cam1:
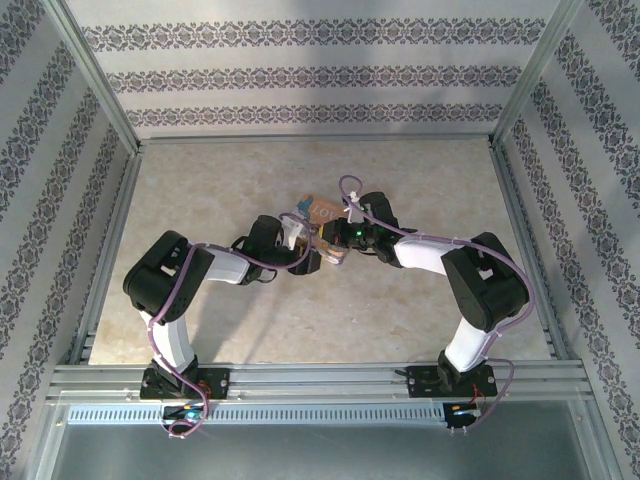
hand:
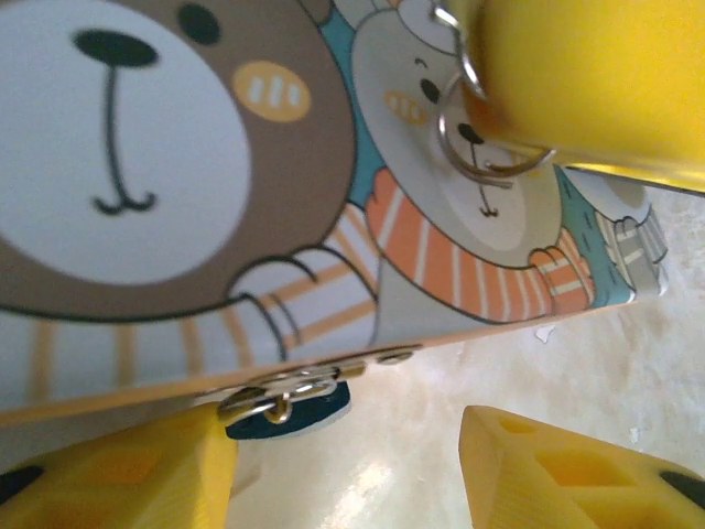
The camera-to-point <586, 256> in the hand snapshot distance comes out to 7.3 centimetres.
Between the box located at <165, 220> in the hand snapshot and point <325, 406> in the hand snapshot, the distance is 6.3 centimetres.
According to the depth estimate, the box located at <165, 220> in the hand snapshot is 3.5 centimetres from the camera.
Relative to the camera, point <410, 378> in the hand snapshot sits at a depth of 13.8 centimetres.
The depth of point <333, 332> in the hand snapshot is 4.1 centimetres.
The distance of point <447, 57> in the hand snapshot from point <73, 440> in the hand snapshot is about 9.9 centimetres.
